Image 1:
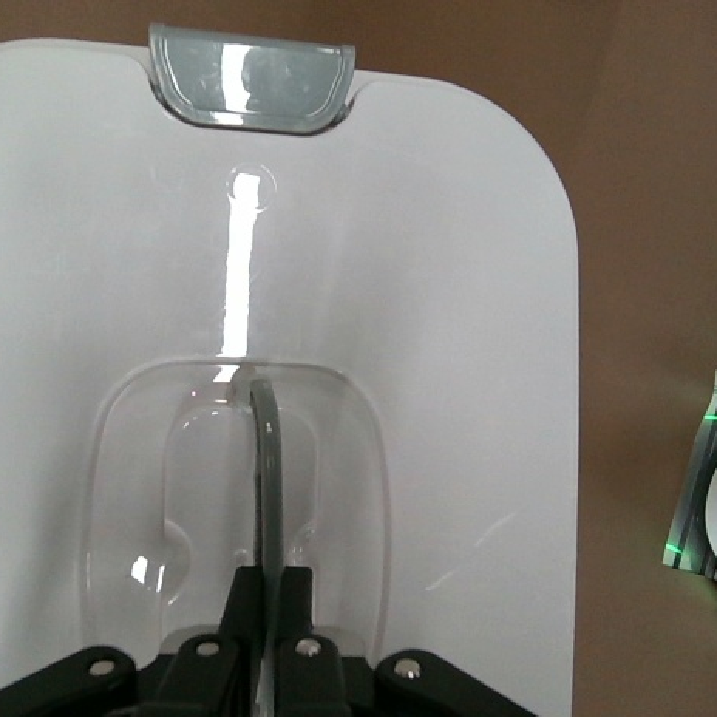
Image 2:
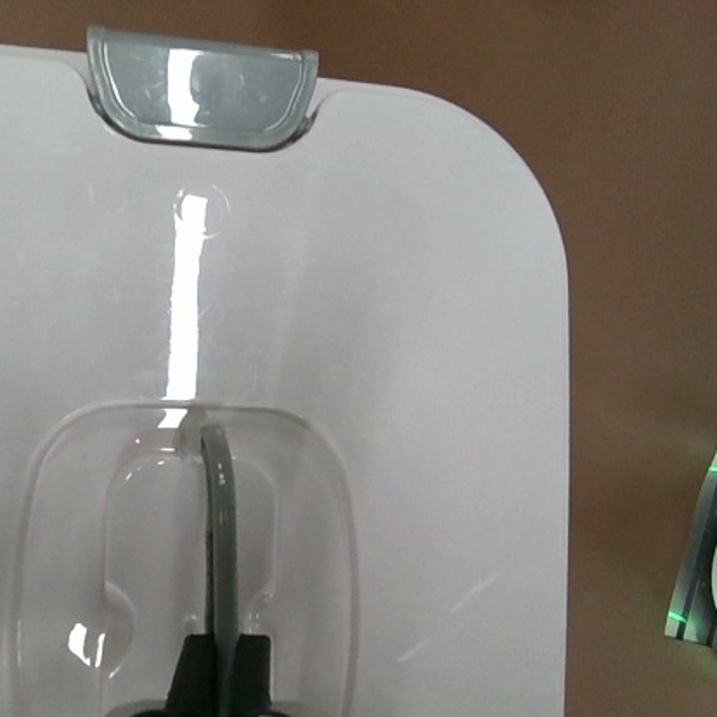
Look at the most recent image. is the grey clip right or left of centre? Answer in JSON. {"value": "left"}
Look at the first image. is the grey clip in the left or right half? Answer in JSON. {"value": "left"}
